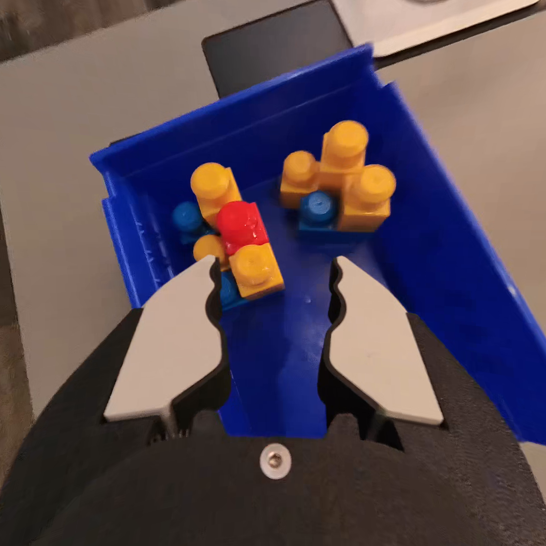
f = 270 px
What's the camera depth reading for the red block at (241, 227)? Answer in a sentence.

The camera sees the red block at (241, 227) at a depth of 17.3 cm.

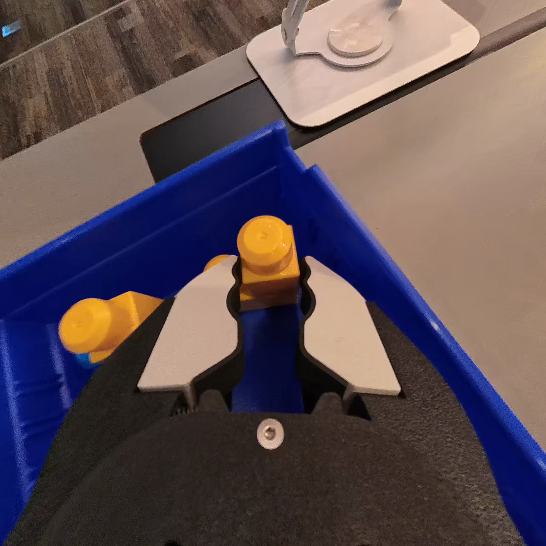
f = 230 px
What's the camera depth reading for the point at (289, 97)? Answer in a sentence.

The camera sees the point at (289, 97) at a depth of 25.7 cm.

